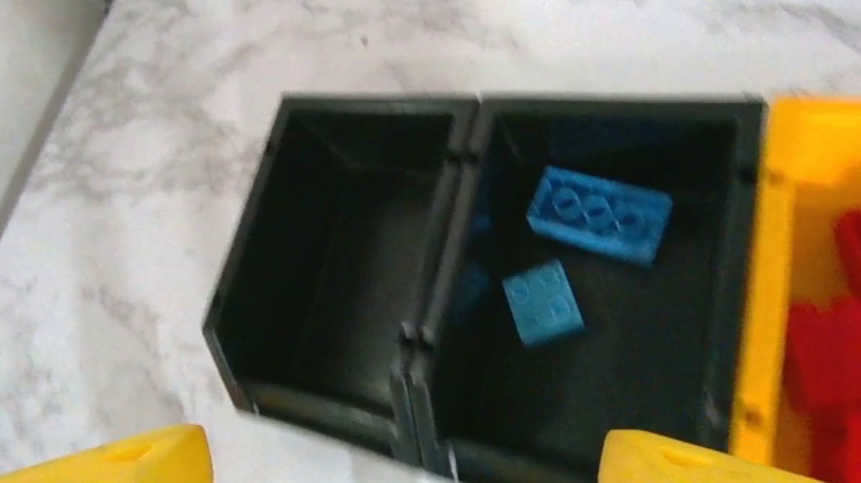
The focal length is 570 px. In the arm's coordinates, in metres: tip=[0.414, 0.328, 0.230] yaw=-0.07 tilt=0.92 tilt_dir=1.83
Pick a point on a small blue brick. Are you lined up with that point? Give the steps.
Small blue brick: pixel (611, 219)
Spot straight below the gripper: (568, 479)
Gap right in the image ≈ 0.032 m
Gap up in the image ≈ 0.122 m
Image right, in the arm's axes = (cos(yaw), sin(yaw)) = (cos(-0.07), sin(-0.07)) = (0.998, -0.070)
Image up, in the arm's axes = (-sin(yaw), cos(yaw)) = (0.070, 0.998)
Move = gap right × image right + gap up × image up = 0.032 × (0.998, -0.070) + 0.122 × (0.070, 0.998) = (0.040, 0.120) m
Target = tip + move = (0.414, 0.328) + (0.040, 0.120) = (0.454, 0.448) m
Length of the move = √(0.040² + 0.120²) = 0.126 m
Lined up (within 0.02 m)? 0.126 ≥ 0.02, so no
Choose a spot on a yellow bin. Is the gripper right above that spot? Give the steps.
Yellow bin: pixel (813, 169)
Spot straight below the gripper: (568, 479)
Gap right in the image ≈ 0.117 m
Gap up in the image ≈ 0.122 m
Image right, in the arm's axes = (cos(yaw), sin(yaw)) = (cos(-0.07), sin(-0.07)) = (0.998, -0.070)
Image up, in the arm's axes = (-sin(yaw), cos(yaw)) = (0.070, 0.998)
Move = gap right × image right + gap up × image up = 0.117 × (0.998, -0.070) + 0.122 × (0.070, 0.998) = (0.125, 0.114) m
Target = tip + move = (0.414, 0.328) + (0.125, 0.114) = (0.539, 0.442) m
Length of the move = √(0.125² + 0.114²) = 0.169 m
Lined up (within 0.02 m)? 0.169 ≥ 0.02, so no
